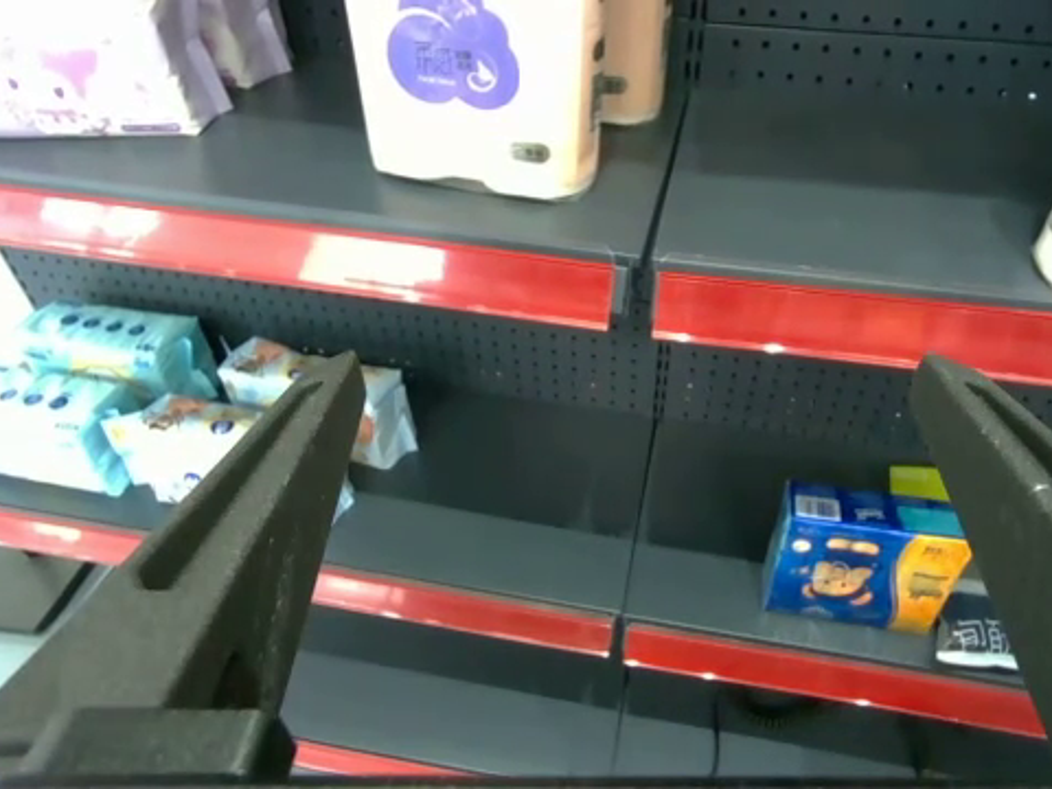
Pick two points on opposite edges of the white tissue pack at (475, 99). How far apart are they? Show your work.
Real size ≈ 14.8 cm
Edge pixels: (362, 99), (599, 99)
Apparent size = 599 − 362 = 237 px
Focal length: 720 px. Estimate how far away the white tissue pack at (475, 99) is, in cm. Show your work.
Distance = focal length × real size ÷ apparent size = 720 × 14.8 ÷ 237 = 45.0 cm
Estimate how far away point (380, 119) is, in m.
0.45
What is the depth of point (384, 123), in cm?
45.0
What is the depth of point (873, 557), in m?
0.61
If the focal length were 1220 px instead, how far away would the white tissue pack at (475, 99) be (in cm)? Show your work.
Distance = focal length × real size ÷ apparent size = 1220 × 14.8 ÷ 237 = 76.2 cm
